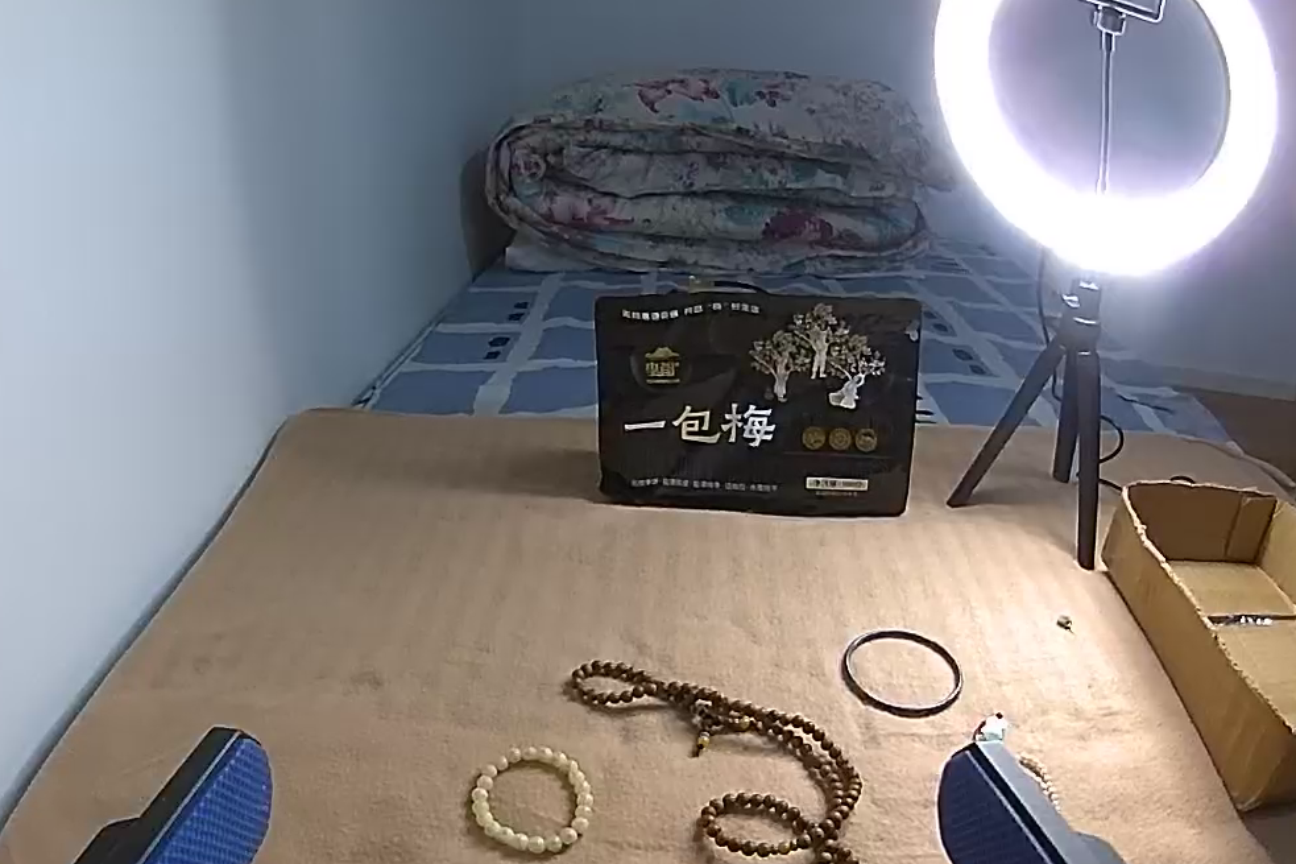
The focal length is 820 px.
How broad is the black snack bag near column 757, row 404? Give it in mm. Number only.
162
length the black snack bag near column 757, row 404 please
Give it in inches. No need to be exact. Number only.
9
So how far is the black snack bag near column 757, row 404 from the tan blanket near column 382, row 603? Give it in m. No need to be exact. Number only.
0.30
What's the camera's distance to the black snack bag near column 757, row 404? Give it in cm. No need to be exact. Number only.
59
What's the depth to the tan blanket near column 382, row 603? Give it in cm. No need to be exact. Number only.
51
